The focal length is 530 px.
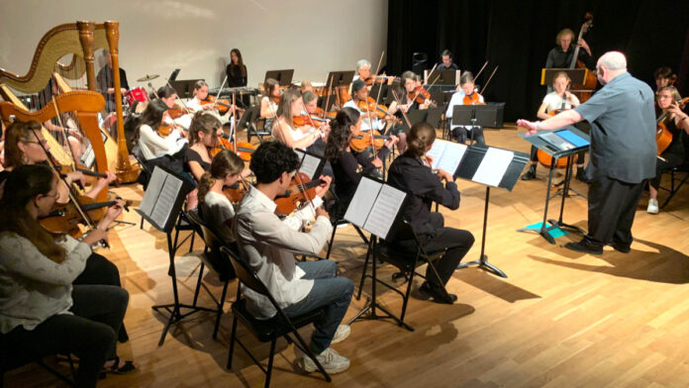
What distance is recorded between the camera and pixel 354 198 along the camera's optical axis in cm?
306

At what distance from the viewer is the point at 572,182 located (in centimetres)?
634

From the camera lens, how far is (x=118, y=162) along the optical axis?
531 centimetres

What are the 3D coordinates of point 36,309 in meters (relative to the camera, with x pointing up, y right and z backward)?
(-0.49, -1.32, -2.27)

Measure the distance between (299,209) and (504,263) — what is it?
204 centimetres

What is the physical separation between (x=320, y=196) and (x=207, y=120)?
5.29 ft

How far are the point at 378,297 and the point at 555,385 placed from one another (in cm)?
130

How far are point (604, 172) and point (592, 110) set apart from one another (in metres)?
0.51

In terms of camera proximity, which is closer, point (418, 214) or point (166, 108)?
point (418, 214)

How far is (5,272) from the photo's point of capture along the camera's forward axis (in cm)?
218

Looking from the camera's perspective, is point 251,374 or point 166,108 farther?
point 166,108

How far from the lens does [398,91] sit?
6.91 m

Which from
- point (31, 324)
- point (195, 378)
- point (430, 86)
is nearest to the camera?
point (31, 324)

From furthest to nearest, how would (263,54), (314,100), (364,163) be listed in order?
(263,54), (314,100), (364,163)

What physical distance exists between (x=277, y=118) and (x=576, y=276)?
9.62 ft

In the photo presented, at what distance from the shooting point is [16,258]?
2.12 metres

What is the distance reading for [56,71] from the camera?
5629mm

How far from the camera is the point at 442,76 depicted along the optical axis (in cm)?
937

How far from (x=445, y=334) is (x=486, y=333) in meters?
0.25

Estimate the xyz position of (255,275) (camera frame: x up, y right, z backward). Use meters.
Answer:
(-0.35, -0.38, -2.30)

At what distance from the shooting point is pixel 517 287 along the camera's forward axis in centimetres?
377

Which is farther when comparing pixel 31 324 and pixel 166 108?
pixel 166 108

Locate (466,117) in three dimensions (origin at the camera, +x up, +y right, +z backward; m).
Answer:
(0.91, 1.45, -6.28)
